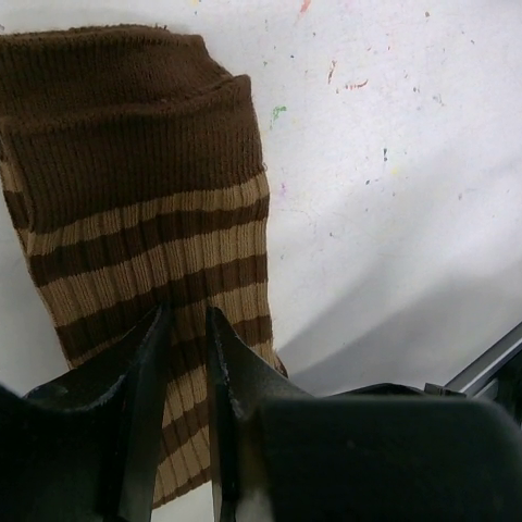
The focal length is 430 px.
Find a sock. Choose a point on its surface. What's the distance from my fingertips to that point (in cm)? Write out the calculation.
Where the fingertips would meet: pixel (187, 314), depth ≈ 14.9 cm
Sock: pixel (132, 163), depth ≈ 12.0 cm
Ahead = object depth − fingertip depth = 12.0 − 14.9 = -2.9 cm
Right of the fingertips ≈ -1.4 cm
Down from the fingertips ≈ -4.6 cm
Distance = √(ahead² + right² + down²) = √((-2.9)² + (-1.4)² + (-4.6)²) = 5.6 cm
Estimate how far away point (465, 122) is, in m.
0.226
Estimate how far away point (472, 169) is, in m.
0.241
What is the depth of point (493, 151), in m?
0.247
